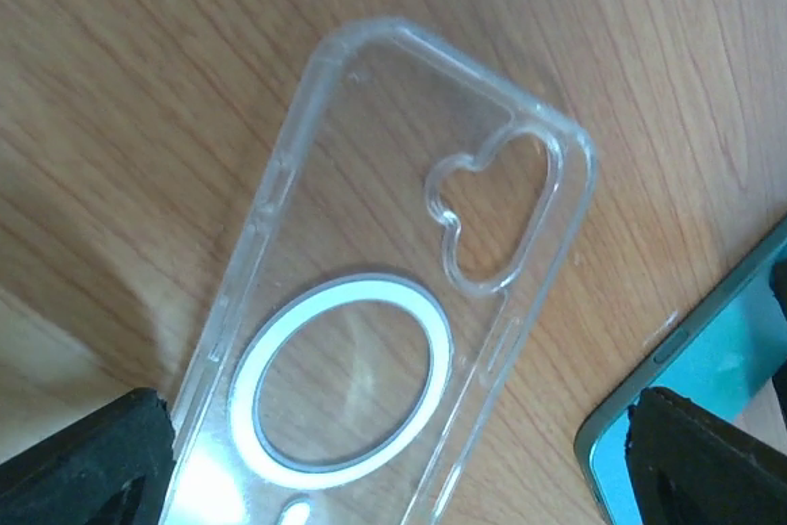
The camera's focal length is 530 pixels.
Which sideways direction, right or left, would not bring the gripper nearer to the phone as the camera sees it?
Answer:
Left
Which side should I shove the phone from, right or left, so it slides out of the frame across the closer side edge?
Answer:
Left
